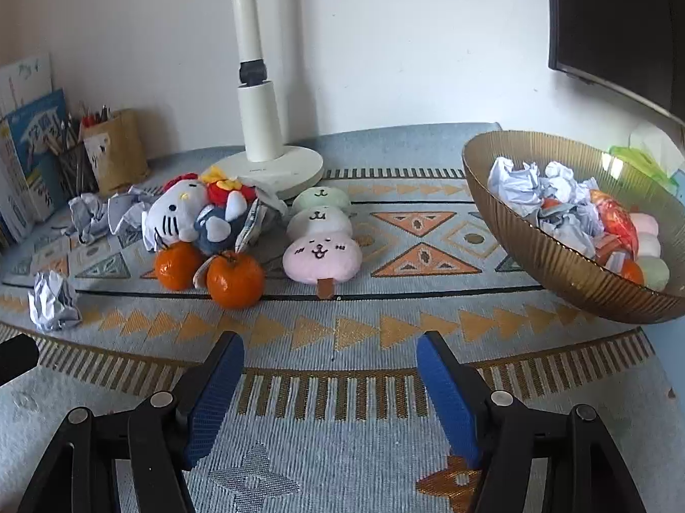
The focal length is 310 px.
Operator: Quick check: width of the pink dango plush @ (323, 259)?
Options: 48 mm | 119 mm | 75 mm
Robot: 48 mm
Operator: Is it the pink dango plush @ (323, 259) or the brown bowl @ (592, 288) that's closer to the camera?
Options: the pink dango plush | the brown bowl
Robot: the brown bowl
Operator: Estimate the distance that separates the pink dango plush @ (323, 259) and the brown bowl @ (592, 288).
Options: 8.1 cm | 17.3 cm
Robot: 17.3 cm
